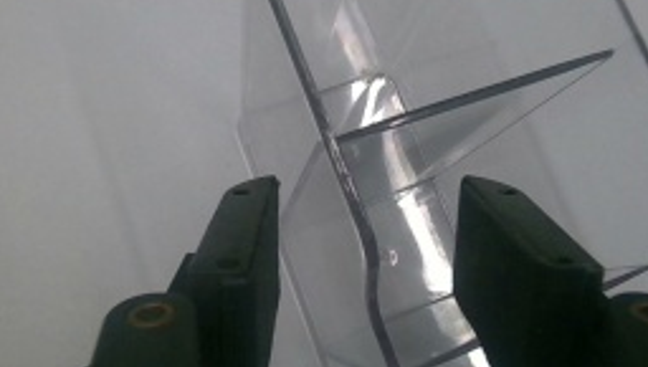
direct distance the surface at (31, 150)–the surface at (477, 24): 7 inches
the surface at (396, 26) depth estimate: 8 inches
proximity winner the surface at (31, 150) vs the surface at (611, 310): the surface at (611, 310)
